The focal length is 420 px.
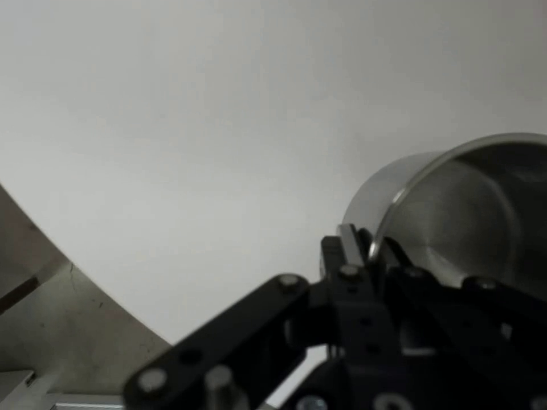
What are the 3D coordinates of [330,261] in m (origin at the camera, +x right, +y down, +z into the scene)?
(0.020, 0.020, 0.146)

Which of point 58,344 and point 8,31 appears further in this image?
point 58,344

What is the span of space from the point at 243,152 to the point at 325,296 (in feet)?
0.438

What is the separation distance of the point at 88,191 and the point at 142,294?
0.078 meters

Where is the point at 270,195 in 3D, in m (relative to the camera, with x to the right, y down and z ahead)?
(-0.001, -0.006, 0.246)

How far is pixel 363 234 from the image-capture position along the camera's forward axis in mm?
161

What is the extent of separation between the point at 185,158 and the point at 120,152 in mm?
41

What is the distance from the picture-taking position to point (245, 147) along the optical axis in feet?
0.781

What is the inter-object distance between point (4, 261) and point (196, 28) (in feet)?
4.453

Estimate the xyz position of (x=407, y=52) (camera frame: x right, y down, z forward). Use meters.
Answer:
(0.067, -0.076, 0.207)

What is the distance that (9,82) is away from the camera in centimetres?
24.9

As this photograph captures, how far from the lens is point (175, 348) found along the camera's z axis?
0.094 meters

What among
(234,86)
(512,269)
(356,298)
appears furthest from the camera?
(234,86)

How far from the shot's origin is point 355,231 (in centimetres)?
16.4

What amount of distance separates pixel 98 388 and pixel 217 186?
1.430m

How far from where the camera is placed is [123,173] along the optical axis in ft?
0.844

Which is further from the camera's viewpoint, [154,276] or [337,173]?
[154,276]

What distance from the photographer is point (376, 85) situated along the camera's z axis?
0.705 feet

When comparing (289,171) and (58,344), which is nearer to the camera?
(289,171)

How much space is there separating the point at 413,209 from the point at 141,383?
0.527 ft

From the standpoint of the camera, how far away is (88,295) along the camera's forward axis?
1.281 m

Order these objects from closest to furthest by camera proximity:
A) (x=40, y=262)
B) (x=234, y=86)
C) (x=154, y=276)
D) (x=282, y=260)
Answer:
1. (x=234, y=86)
2. (x=282, y=260)
3. (x=154, y=276)
4. (x=40, y=262)

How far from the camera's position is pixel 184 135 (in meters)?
0.242
